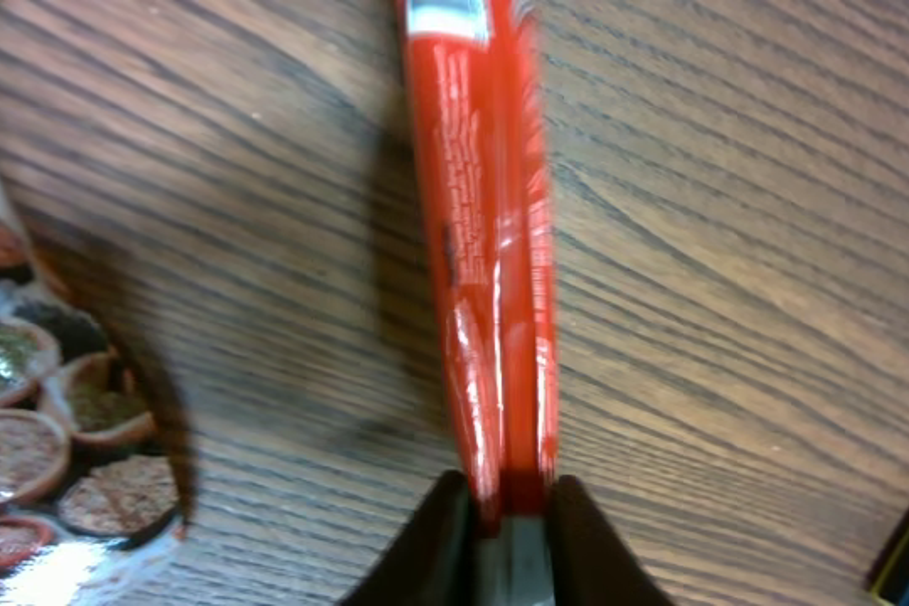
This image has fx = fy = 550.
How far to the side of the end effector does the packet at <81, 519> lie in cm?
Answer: left: 7.4
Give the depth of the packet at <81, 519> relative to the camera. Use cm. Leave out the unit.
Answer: 9.3
